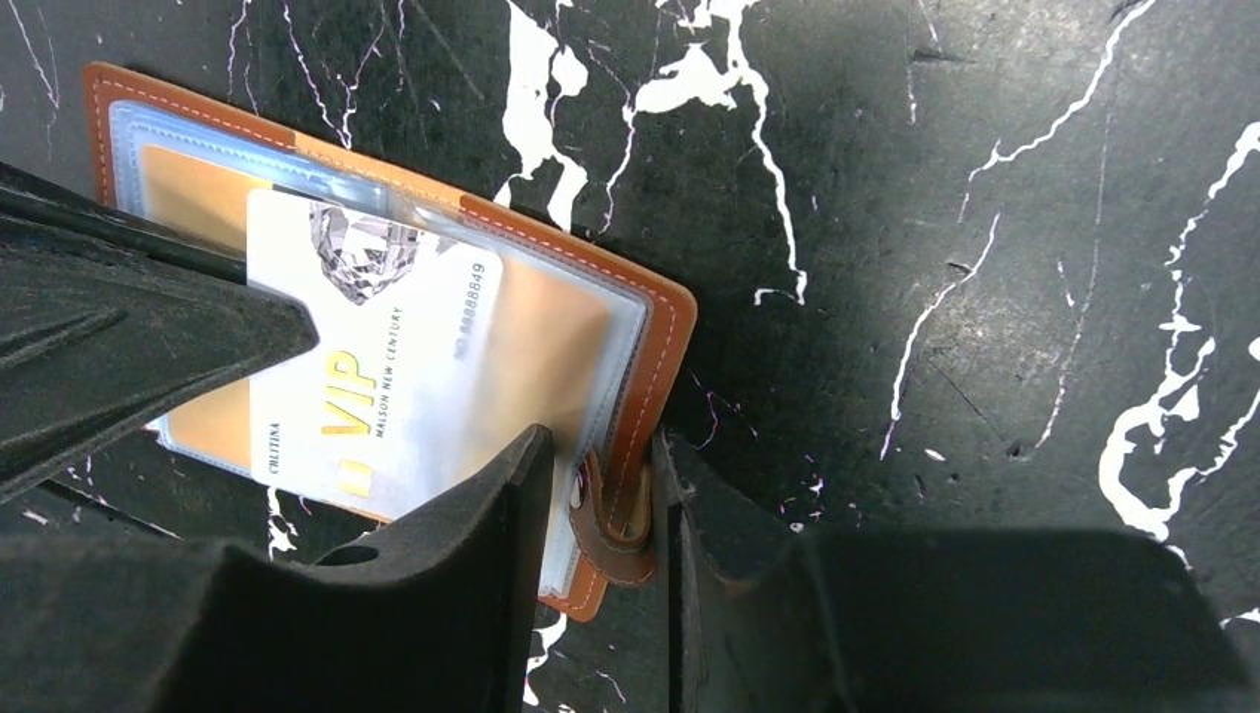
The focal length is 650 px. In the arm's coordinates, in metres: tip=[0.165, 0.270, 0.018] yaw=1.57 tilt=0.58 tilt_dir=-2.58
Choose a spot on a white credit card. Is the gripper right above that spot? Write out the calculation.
White credit card: pixel (360, 407)
Going straight down, the gripper lands at: (598, 437)
Gap right in the image ~ -0.060 m
Gap up in the image ~ 0.002 m
Image right, in the arm's axes = (cos(yaw), sin(yaw)) = (cos(1.57), sin(1.57)) = (0.001, 1.000)
Image up, in the arm's axes = (-sin(yaw), cos(yaw)) = (-1.000, 0.001)
Move = gap right * image right + gap up * image up = -0.060 * (0.001, 1.000) + 0.002 * (-1.000, 0.001) = (-0.002, -0.060) m
Target = tip + move = (0.165, 0.270) + (-0.002, -0.060) = (0.163, 0.210) m
Length of the move = sqrt((-0.002)**2 + (-0.060)**2) = 0.060 m
Lined up (within 0.02 m)? 0.060 >= 0.02, so no
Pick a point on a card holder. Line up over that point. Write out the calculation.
Card holder: pixel (186, 152)
Going straight down, the gripper lands at: (598, 437)
Gap right in the image ~ -0.098 m
Gap up in the image ~ 0.062 m
Image right, in the arm's axes = (cos(yaw), sin(yaw)) = (cos(1.57), sin(1.57)) = (0.001, 1.000)
Image up, in the arm's axes = (-sin(yaw), cos(yaw)) = (-1.000, 0.001)
Move = gap right * image right + gap up * image up = -0.098 * (0.001, 1.000) + 0.062 * (-1.000, 0.001) = (-0.062, -0.098) m
Target = tip + move = (0.165, 0.270) + (-0.062, -0.098) = (0.103, 0.172) m
Length of the move = sqrt((-0.062)**2 + (-0.098)**2) = 0.116 m
Lined up before the move (within 0.02 m)? 0.116 >= 0.02, so no
